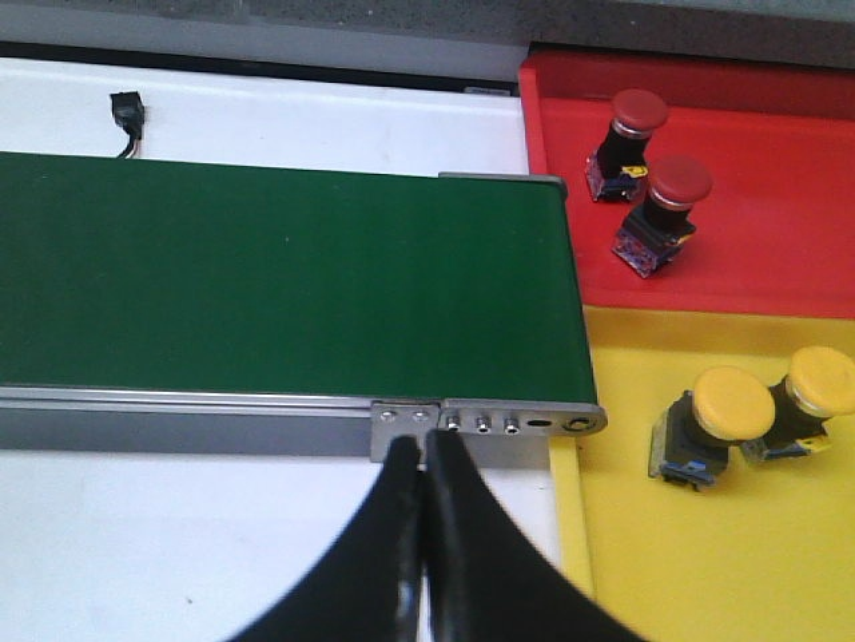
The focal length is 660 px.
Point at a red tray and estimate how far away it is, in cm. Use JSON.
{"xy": [770, 127], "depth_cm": 55.0}
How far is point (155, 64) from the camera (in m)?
0.545
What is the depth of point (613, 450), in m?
0.375
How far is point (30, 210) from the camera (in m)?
0.356
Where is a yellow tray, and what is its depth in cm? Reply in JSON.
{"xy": [746, 558], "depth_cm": 34.4}
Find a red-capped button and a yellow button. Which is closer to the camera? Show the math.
Red-capped button: pixel (639, 110), depth ≈ 43.2 cm
Yellow button: pixel (735, 407), depth ≈ 30.9 cm
Depths: 30.9 < 43.2
Closer to the camera: yellow button
